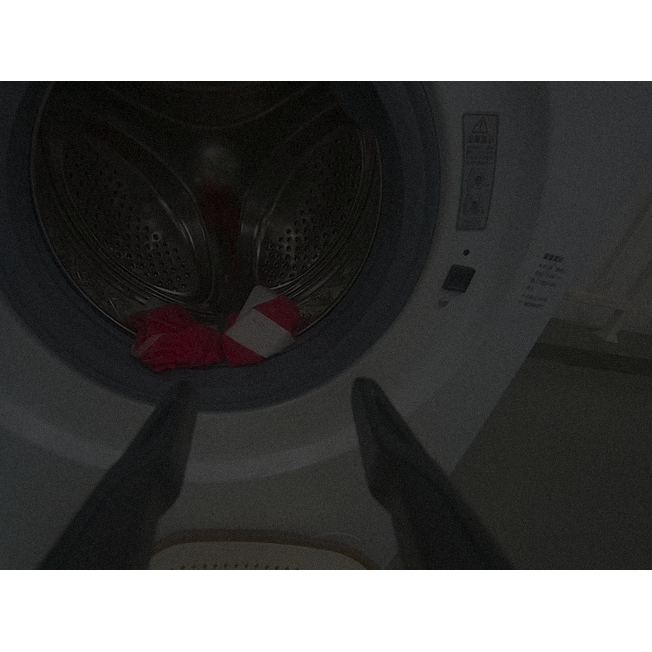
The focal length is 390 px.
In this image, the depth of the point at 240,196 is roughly 61.3 cm.
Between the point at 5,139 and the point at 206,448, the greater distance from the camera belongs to the point at 206,448.
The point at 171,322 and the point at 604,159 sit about 38.6 cm from each other.
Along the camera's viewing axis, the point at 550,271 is 34.9 cm out.
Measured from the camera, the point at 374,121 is 30.0 cm away.
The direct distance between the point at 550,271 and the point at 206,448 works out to 35.2 cm.
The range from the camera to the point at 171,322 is 38.7 cm.
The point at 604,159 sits 31.1 cm from the camera.
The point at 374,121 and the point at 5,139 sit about 24.9 cm from each other.
